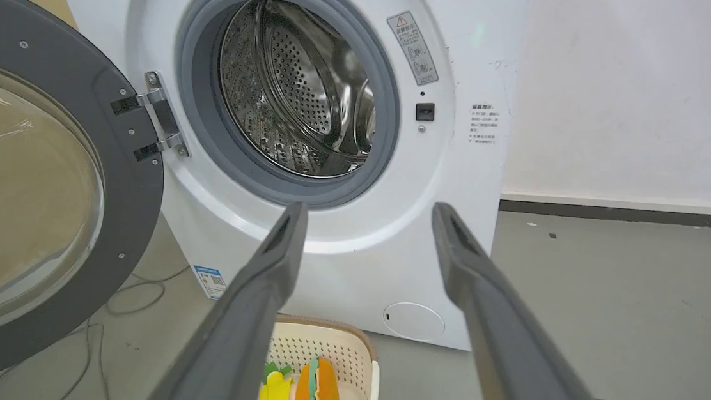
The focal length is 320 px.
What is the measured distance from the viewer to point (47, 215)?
0.418 meters

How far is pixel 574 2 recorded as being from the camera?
0.641 meters

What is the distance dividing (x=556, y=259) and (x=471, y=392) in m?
0.432

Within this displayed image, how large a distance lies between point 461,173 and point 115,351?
0.843m

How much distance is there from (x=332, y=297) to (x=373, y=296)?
8.7cm

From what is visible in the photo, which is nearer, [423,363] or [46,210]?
[46,210]

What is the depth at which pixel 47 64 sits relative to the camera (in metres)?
0.364

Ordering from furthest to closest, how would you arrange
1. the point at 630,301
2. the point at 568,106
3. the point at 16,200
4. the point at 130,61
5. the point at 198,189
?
the point at 568,106 > the point at 630,301 > the point at 198,189 > the point at 130,61 > the point at 16,200

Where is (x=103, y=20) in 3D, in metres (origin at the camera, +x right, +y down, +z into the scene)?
(-0.356, -0.254, 0.431)

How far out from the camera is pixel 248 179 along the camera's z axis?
0.540m

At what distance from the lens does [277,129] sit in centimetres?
80.1

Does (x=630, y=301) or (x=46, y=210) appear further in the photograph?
(x=630, y=301)

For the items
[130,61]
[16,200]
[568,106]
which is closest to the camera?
[16,200]

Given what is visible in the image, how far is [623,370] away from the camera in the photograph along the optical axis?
0.544 meters

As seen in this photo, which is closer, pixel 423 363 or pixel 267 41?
pixel 423 363

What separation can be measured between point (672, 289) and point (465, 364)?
526 mm

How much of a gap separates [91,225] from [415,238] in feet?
1.536

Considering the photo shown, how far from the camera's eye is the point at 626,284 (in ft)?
2.281

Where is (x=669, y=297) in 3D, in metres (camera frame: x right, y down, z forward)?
(0.699, 0.218, 0.651)

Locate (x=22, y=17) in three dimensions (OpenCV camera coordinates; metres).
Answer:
(-0.377, -0.206, 0.333)

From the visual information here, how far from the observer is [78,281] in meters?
0.442

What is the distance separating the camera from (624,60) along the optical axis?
26.34 inches

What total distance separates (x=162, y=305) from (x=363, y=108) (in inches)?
28.54
